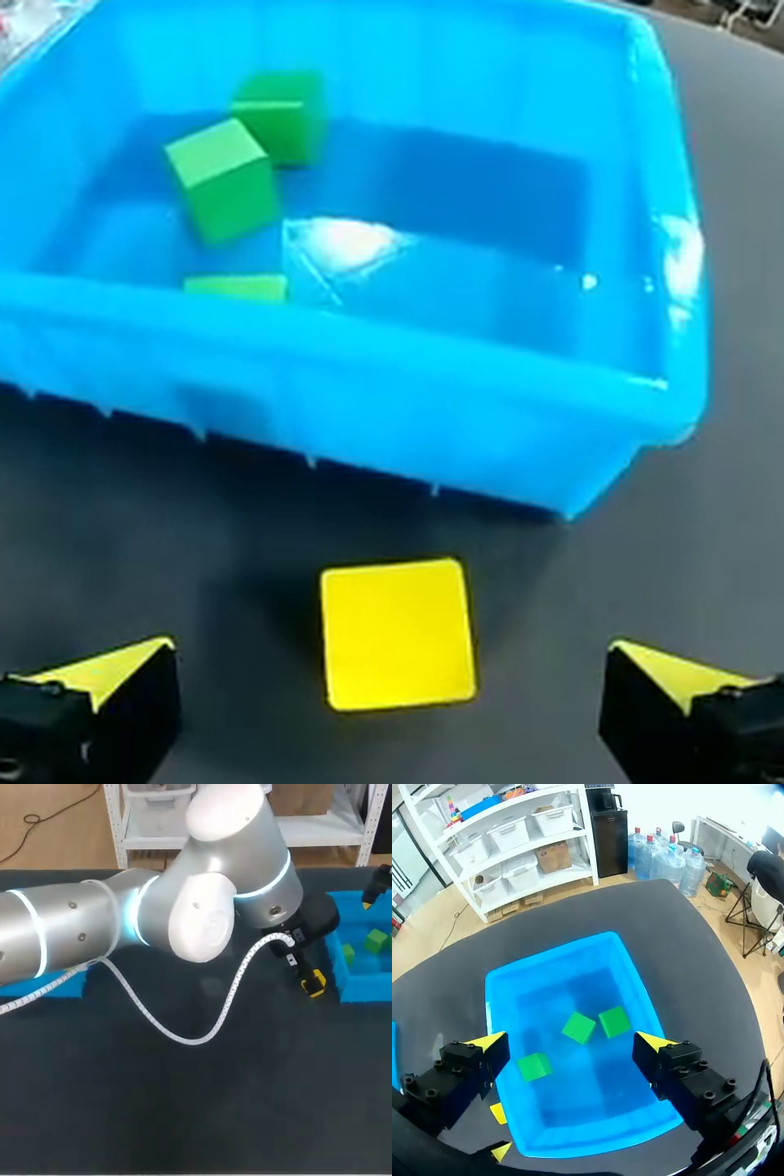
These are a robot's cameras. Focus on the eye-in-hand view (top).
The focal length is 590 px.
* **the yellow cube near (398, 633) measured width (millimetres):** 31
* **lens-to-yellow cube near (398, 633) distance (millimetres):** 117
